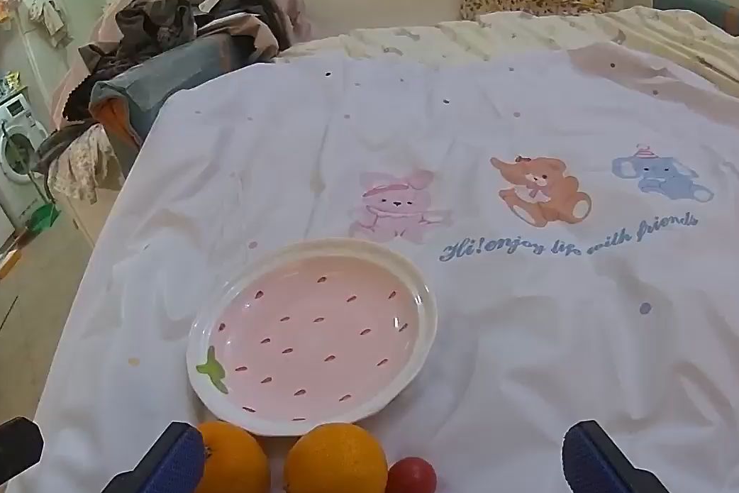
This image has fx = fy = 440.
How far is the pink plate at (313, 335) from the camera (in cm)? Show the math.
Actual size ~ 19.7 cm
Opposite edges: (187, 366), (436, 307)
Size in pixels = sqrt((436 - 187)**2 + (366 - 307)**2) = 256 px
Distance from the camera = focal length * actual size / size in pixels = 440 * 19.7 / 256 = 33.9 cm
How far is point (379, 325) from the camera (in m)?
0.351
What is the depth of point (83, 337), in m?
0.372
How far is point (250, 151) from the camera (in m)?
0.598
